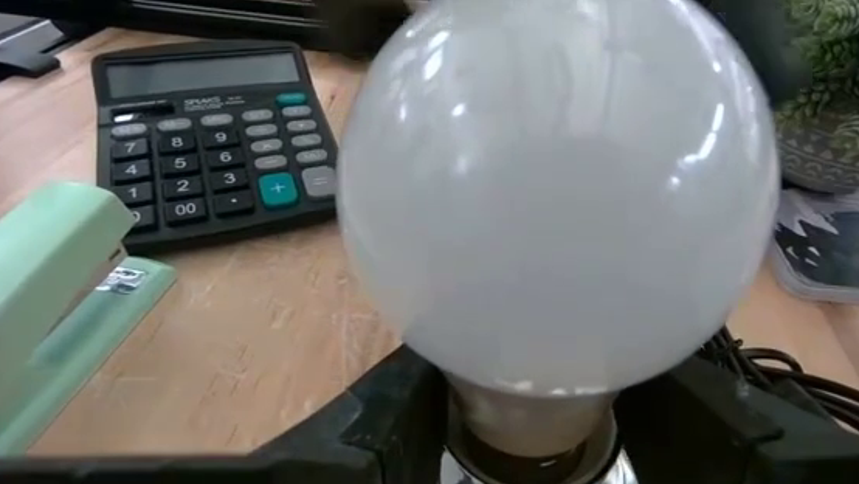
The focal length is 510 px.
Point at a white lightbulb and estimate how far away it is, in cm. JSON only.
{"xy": [558, 159], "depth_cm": 5.5}
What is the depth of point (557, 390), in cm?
6.4
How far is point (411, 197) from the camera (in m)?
0.061
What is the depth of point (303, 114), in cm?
29.6
